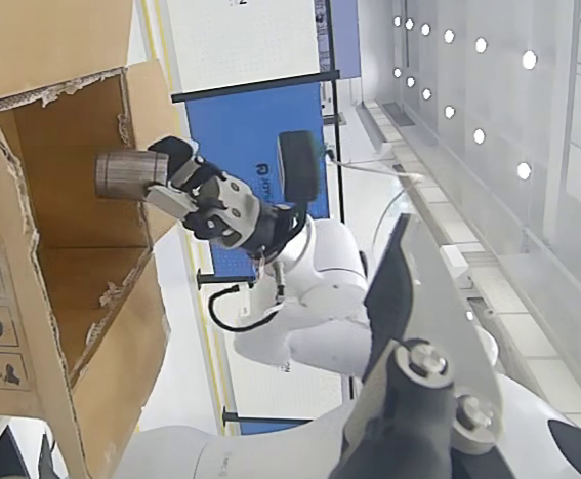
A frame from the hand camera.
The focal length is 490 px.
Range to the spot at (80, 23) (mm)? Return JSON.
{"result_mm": 358}
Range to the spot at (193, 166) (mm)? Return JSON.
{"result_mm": 495}
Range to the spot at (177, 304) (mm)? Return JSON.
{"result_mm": 3426}
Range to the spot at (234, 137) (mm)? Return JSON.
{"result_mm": 3387}
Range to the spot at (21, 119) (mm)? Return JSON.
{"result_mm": 538}
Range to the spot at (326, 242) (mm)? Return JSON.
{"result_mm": 580}
